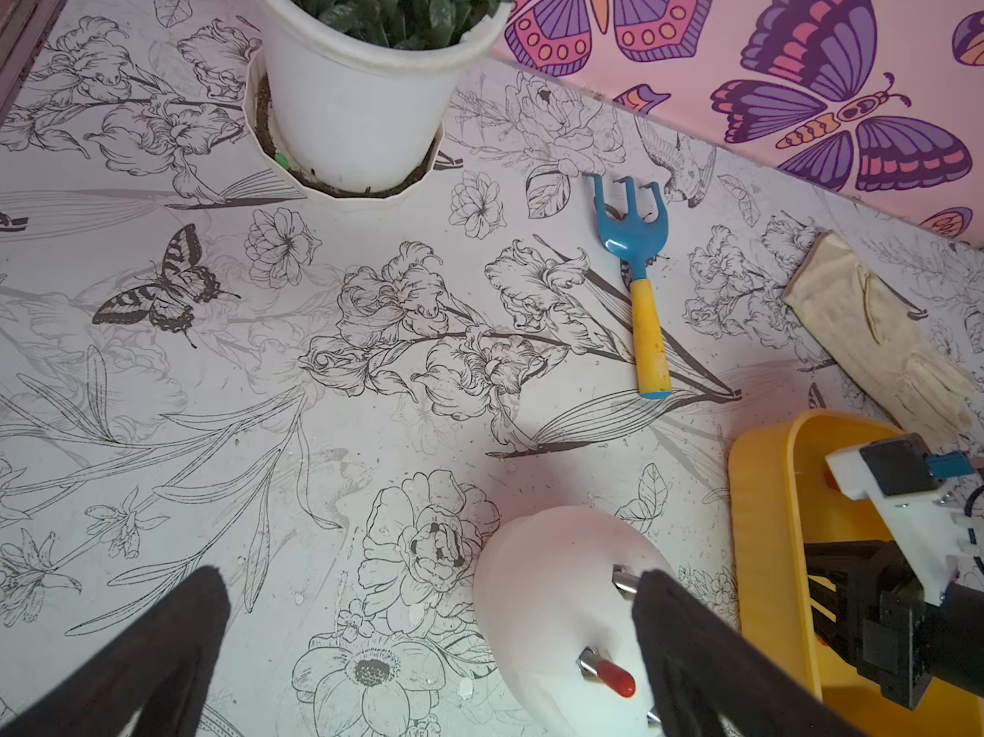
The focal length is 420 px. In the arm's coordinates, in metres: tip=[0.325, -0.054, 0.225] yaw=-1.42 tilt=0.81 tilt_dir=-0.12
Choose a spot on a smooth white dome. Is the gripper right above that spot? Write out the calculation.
Smooth white dome: pixel (554, 592)
Where the gripper would land: (351, 527)
Error right in the picture: about 0.097 m
Error up in the picture: about -0.026 m
Picture right, in the arm's axes = (cos(yaw), sin(yaw)) = (cos(-1.42), sin(-1.42)) = (0.150, -0.989)
Picture up, in the arm's axes = (-sin(yaw), cos(yaw)) = (0.989, 0.150)
Move = error right * picture right + error up * picture up = 0.097 * (0.150, -0.989) + (-0.026) * (0.989, 0.150) = (-0.011, -0.100) m
New position = tip + move = (0.325, -0.054) + (-0.011, -0.100) = (0.314, -0.154) m
Length of the move = sqrt((-0.011)^2 + (-0.100)^2) = 0.101 m
Lined up (within 0.02 m)? 0.101 >= 0.02, so no
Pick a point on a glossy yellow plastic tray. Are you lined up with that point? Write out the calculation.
Glossy yellow plastic tray: pixel (761, 507)
Where the gripper would land: (351, 527)
Error right in the picture: about 0.323 m
Error up in the picture: about 0.009 m
Picture right, in the arm's axes = (cos(yaw), sin(yaw)) = (cos(-1.42), sin(-1.42)) = (0.150, -0.989)
Picture up, in the arm's axes = (-sin(yaw), cos(yaw)) = (0.989, 0.150)
Move = error right * picture right + error up * picture up = 0.323 * (0.150, -0.989) + 0.009 * (0.989, 0.150) = (0.057, -0.318) m
New position = tip + move = (0.325, -0.054) + (0.057, -0.318) = (0.382, -0.372) m
Length of the move = sqrt(0.057^2 + (-0.318)^2) = 0.323 m
Lined up (within 0.02 m)? 0.323 >= 0.02, so no
